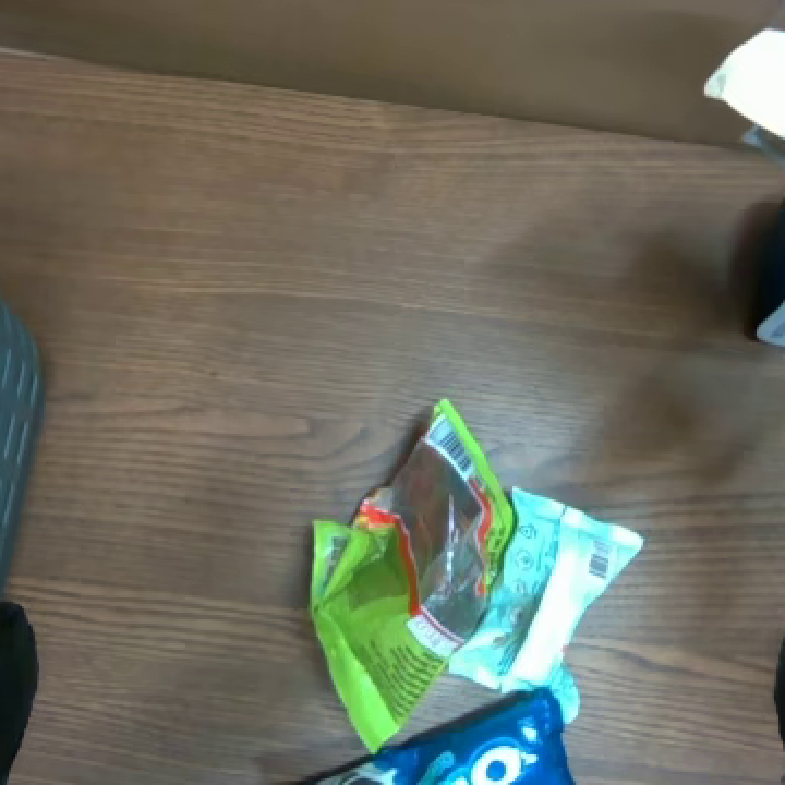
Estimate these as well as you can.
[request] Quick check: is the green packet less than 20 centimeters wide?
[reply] Yes
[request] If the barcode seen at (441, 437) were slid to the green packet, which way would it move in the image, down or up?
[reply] Down
